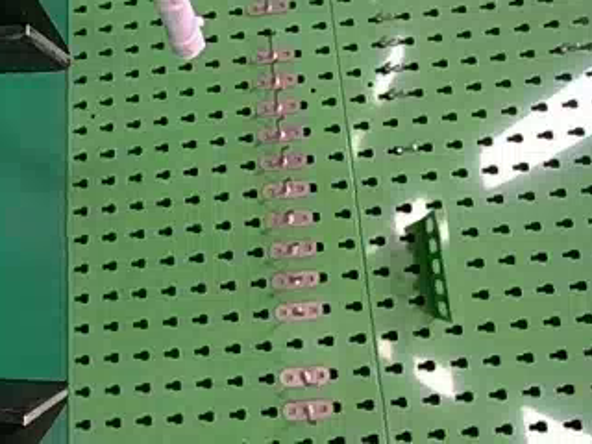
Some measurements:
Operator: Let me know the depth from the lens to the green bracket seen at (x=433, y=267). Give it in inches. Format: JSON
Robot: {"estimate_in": 24.6}
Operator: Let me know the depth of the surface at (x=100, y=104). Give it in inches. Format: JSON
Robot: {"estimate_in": 27.7}
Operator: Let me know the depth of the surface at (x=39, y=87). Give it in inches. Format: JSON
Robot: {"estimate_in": 24.6}
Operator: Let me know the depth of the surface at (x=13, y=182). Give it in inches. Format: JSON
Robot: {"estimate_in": 21.6}
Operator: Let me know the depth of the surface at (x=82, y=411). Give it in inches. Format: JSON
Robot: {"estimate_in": 24.1}
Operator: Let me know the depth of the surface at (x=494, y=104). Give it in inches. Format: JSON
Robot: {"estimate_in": 27.7}
